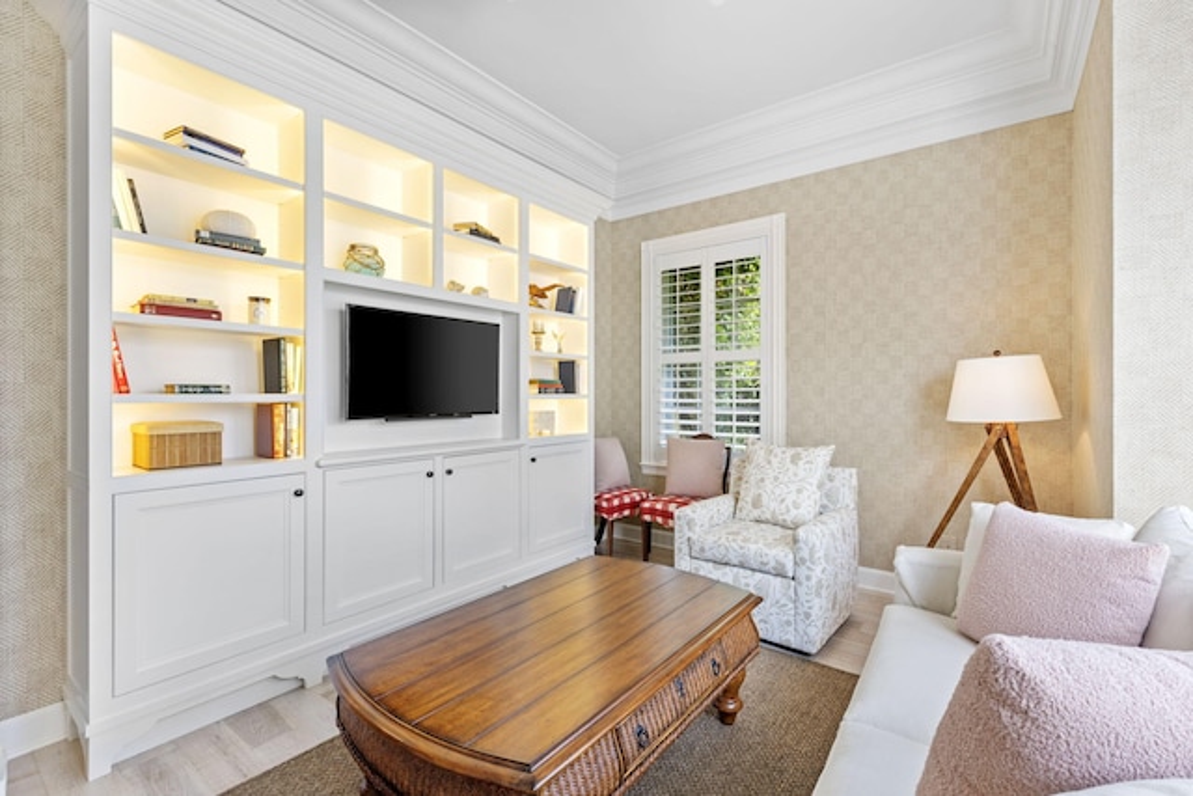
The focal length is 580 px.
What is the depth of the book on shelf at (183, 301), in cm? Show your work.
Edge pixels: (138, 299), (218, 306)
Physical span ~ 30.6 cm
Span in the image = sqrt((218 - 138)**2 + (306 - 299)**2) = 80 px
Depth = focal length * physical span / span in the image = 580 * 30.6 / 80 = 221.8 cm
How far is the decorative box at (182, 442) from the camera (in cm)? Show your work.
Edge pixels: (131, 446), (222, 444)
Physical span ~ 33.4 cm
Span in the image = sqrt((222 - 131)**2 + (446 - 444)**2) = 91 px
Depth = focal length * physical span / span in the image = 580 * 33.4 / 91 = 212.9 cm
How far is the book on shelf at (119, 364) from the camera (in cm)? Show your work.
Edge pixels: (114, 326), (120, 394)
Physical span ~ 23.5 cm
Span in the image = sqrt((120 - 114)**2 + (394 - 326)**2) = 68 px
Depth = focal length * physical span / span in the image = 580 * 23.5 / 68 = 200.4 cm
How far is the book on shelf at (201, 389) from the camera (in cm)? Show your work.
Edge pixels: (163, 388), (231, 388)
Physical span ~ 25.4 cm
Span in the image = 231 - 163 = 68 px
Depth = focal length * physical span / span in the image = 580 * 25.4 / 68 = 216.6 cm
